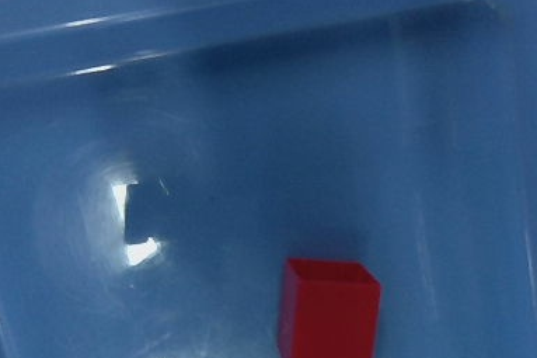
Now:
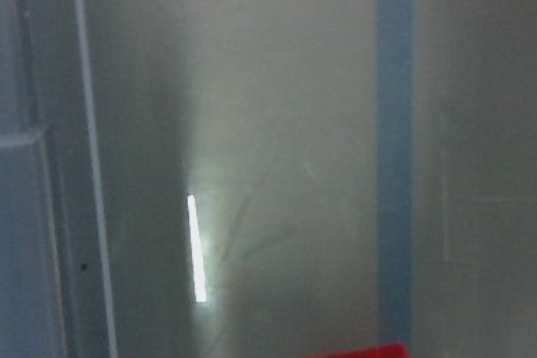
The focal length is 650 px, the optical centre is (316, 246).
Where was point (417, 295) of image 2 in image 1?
out of view
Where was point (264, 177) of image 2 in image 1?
out of view
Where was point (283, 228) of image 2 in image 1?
out of view
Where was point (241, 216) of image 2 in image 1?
out of view
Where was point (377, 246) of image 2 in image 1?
out of view
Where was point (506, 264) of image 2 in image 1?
out of view
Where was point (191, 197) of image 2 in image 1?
out of view
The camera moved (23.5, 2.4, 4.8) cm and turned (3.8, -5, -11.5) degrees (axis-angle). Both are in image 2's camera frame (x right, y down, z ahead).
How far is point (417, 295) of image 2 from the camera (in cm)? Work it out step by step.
Same point in image 1: out of view, so can't triangulate
Estimated depth ≈ 19.2 cm
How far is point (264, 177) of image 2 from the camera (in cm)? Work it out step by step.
Same point in image 1: out of view, so can't triangulate
Estimated depth ≈ 18.6 cm
